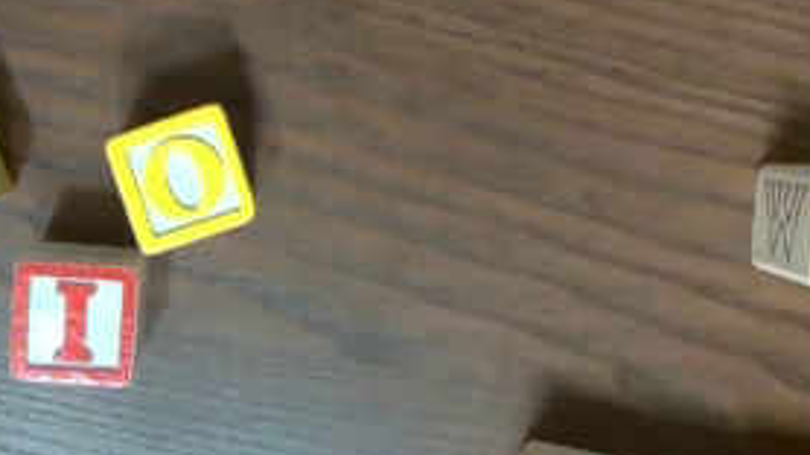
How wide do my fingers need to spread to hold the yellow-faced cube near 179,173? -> Approximately 0.029 m
